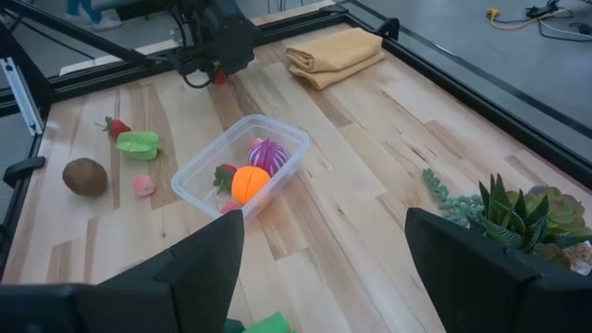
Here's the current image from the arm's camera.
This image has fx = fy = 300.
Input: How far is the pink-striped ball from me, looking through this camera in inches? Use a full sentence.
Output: As far as I can tell, the pink-striped ball is 16.3 inches from the camera.
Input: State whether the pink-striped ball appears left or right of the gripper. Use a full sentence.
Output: Aligning the TCP with the pink-striped ball requires a shift to the left.
